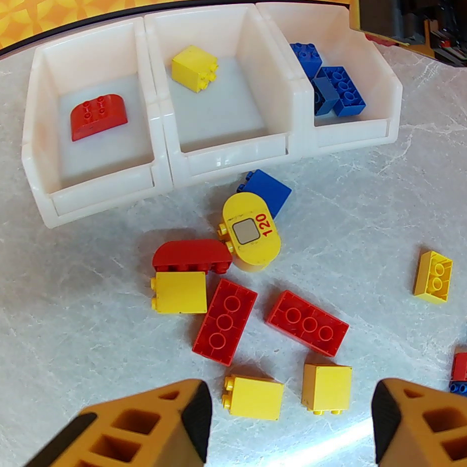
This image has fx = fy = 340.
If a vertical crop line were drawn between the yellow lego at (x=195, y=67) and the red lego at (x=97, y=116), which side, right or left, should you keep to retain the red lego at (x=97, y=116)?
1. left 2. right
1
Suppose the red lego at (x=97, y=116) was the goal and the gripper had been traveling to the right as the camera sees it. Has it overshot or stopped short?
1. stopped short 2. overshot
2
